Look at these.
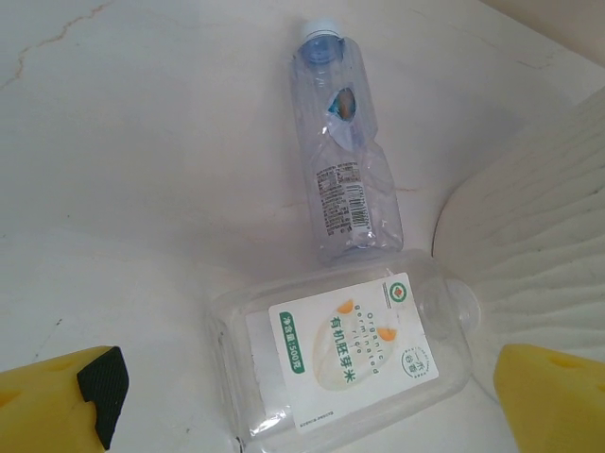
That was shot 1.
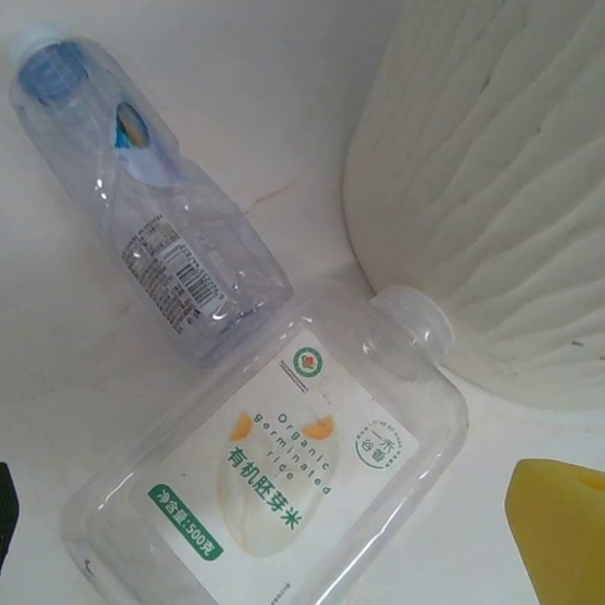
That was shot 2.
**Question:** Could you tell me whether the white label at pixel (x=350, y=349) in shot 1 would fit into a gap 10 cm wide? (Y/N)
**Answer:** Y

